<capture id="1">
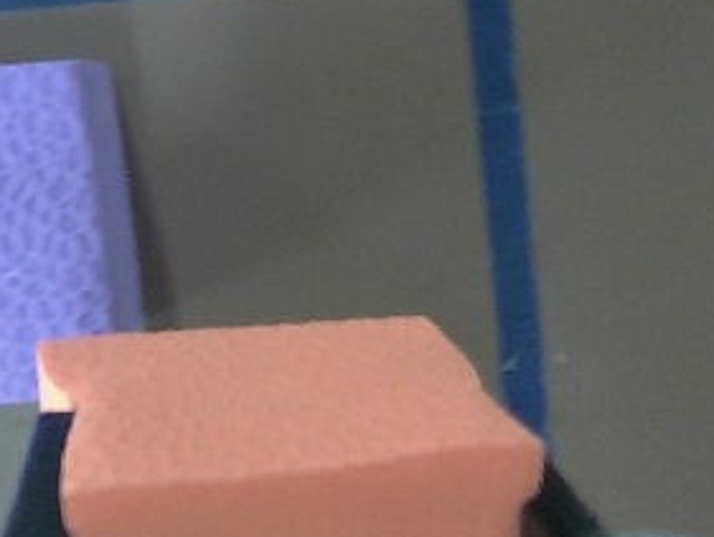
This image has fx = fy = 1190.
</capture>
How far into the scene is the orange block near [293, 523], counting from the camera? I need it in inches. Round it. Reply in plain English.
5 in, roughly.
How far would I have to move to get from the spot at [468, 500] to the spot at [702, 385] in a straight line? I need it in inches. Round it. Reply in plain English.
~6 in
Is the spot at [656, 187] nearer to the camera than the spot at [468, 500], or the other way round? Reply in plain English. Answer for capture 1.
The spot at [468, 500] is closer.
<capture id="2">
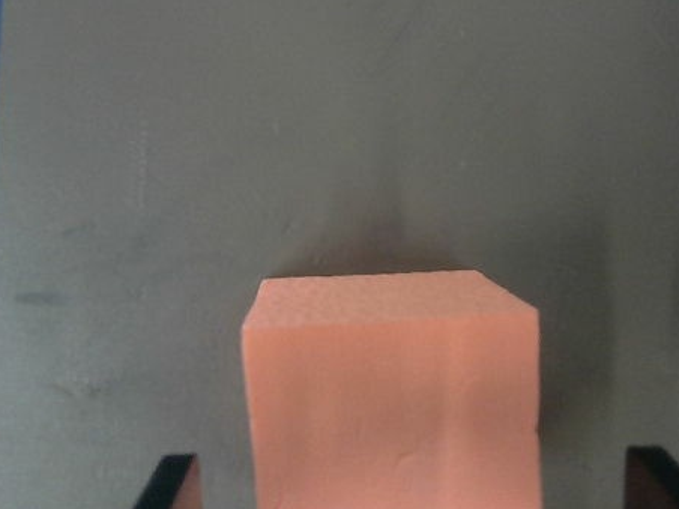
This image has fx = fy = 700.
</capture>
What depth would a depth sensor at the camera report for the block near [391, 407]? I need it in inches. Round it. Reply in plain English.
It's roughly 5 in from the lens.
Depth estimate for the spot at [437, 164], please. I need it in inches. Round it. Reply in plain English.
That's 7 in.
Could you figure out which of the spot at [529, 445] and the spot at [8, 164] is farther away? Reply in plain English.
The spot at [8, 164] is farther.
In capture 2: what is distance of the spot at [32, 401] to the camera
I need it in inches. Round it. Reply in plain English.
Roughly 8 in.
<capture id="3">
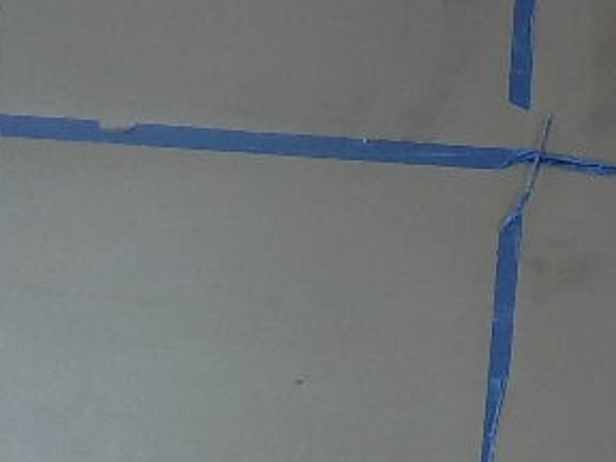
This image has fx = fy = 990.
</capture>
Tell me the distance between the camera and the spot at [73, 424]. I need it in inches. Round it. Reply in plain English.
That's 19 in.
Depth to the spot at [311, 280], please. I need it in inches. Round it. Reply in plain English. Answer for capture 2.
7 in from the camera.
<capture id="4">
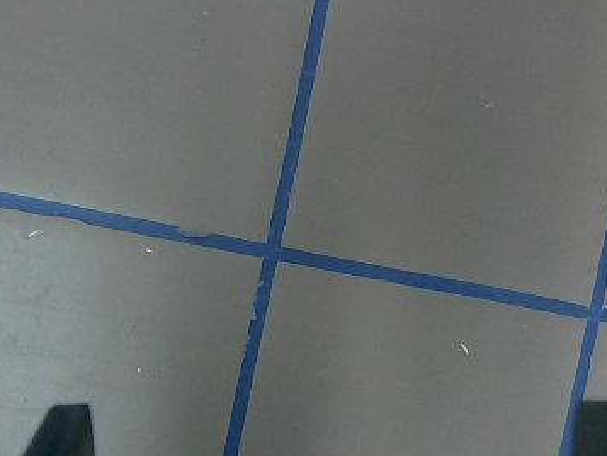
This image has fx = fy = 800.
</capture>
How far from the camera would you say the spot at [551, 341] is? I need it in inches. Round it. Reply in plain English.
About 22 in from the camera.
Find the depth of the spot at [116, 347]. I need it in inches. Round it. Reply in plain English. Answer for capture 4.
Roughly 20 in from the viewpoint.
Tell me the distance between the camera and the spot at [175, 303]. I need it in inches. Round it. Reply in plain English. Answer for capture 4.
Maybe 20 in.
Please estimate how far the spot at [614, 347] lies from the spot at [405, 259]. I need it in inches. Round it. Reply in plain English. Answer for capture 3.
Around 4 in.
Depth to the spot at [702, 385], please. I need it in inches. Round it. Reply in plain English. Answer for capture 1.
Looks like 11 in.
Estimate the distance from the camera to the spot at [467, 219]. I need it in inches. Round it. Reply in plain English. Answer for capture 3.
About 18 in.
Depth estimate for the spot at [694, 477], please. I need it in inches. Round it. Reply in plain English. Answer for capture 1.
11 in.
